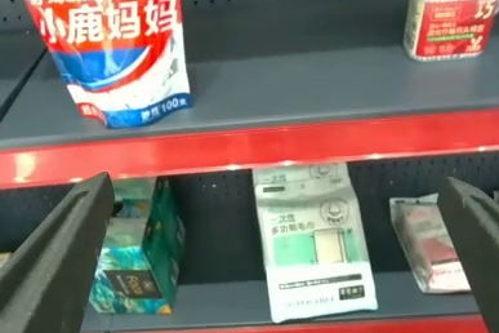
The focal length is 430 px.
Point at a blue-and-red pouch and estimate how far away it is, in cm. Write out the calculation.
Position in the image: (110, 41)
Opposite edges: (51, 51), (183, 38)
Size in the image = sqrt((183 - 51)^2 + (51 - 38)^2) = 133 px
True size: about 12.5 cm
Depth = focal length * true size / size in the image = 430 * 12.5 / 133 = 40.4 cm
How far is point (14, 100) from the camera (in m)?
0.501
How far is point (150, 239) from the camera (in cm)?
65.6
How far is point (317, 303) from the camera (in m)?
0.687
